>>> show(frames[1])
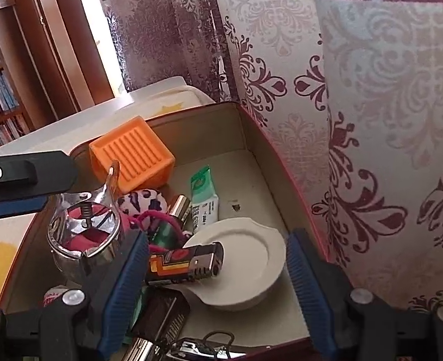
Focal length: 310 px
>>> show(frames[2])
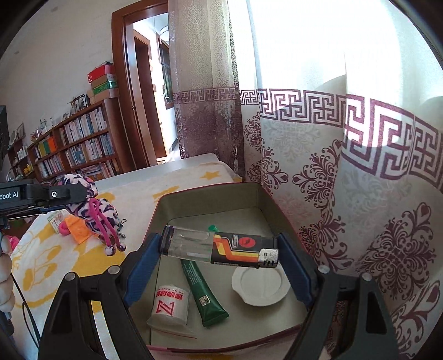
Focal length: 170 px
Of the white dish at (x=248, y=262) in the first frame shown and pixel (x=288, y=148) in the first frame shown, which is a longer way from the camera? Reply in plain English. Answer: Farther: pixel (x=288, y=148) in the first frame shown
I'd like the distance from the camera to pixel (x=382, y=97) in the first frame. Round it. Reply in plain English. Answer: Estimated at 4 in.
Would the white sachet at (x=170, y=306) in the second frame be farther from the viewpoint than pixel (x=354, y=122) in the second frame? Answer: yep
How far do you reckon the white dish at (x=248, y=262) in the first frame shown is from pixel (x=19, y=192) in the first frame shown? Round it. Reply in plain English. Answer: I get 5 in.
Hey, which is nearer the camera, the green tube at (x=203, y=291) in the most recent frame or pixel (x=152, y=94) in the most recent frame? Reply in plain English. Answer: The green tube at (x=203, y=291) in the most recent frame sits closer.
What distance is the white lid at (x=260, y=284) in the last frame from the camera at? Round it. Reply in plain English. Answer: That's 6 in.
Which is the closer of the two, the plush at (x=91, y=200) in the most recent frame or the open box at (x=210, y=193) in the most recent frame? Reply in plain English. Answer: That's the plush.
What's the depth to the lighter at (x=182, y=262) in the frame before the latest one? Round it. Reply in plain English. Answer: The depth is 6 in.
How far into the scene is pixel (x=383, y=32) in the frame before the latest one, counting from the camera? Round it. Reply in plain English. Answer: 3 in.
